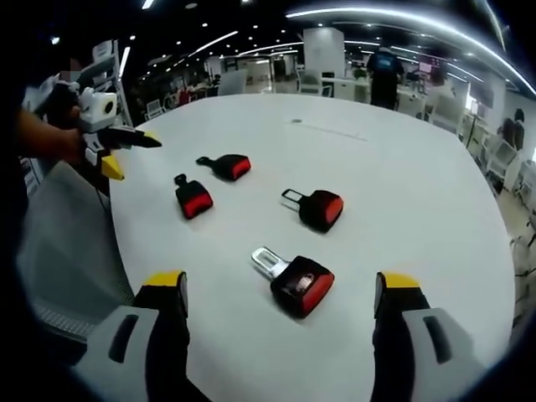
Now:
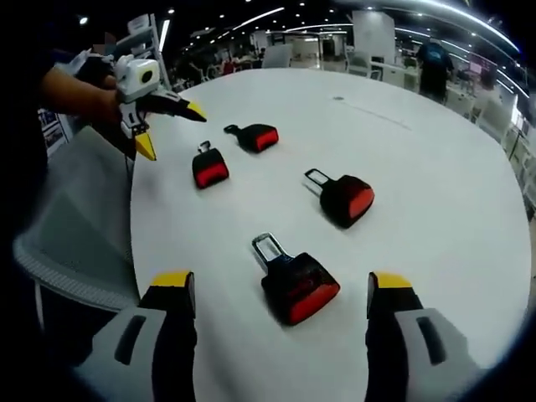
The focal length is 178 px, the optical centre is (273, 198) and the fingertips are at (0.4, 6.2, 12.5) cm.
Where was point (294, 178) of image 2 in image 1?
[272, 199]
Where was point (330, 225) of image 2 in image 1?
[311, 232]
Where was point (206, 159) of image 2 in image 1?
[188, 191]
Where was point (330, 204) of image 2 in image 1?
[308, 216]
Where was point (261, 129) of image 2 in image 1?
[234, 159]
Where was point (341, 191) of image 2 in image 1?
[316, 204]
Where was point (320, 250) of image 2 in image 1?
[309, 251]
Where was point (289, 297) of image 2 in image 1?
[296, 293]
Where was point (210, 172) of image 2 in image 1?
[195, 202]
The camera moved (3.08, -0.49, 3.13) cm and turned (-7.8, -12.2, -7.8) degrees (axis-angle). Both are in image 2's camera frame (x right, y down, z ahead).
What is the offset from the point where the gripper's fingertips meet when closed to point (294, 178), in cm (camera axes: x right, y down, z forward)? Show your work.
In image 1: (272, 199)
Lens distortion: small
Without the rotation = (272, 199) rotated by (7.8, 12.2, 7.8) degrees = (312, 177)
Parallax in x = 312 − 294 = 18 px
Pixels from centre = 312 − 273 = 39 px
Depth = (focal length × move right − pixels from centre × move ahead) / parallax = (178 × 3.08 − 39 × 3.13) / 18 = (548.24 − 122.07) / 18 = 426.17 / 18 = 23.7 cm
Right of the camera = (x − centre x) × depth / focal length = (294 − 273) × 23.7 / 178 = 2.8 cm
Down from the camera = (y − centre y) × depth / focal length = (178 − 198) × 23.7 / 178 = -2.7 cm
Offset = (right, down, depth) − fingertips = (2.8, -2.7, 23.7) − (0.4, 6.2, 12.5) = (2.4, -8.9, 11.2) cm
Between the fingers? no
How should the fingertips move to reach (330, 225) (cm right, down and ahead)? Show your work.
In image 1: (311, 232)
Lens distortion: small
Without the rotation = (311, 232) rotated by (7.8, 12.2, 7.8) degrees = (348, 217)
Parallax in x = 348 − 330 = 18 px
Pixels from centre = 348 − 273 = 75 px
Depth = (focal length × move right − pixels from centre × move ahead) / parallax = (178 × 3.08 − 75 × 3.13) / 18 = (548.24 − 234.75) / 18 = 313.49 / 18 = 17.4 cm
Right of the camera ≈ 5.9 cm
Down from the camera ≈ 2.8 cm
Offset = (right, down, depth) − fingertips = (5.9, 2.8, 17.4) − (0.4, 6.2, 12.5) = (5.5, -3.4, 4.9) cm
Between the fingers? no
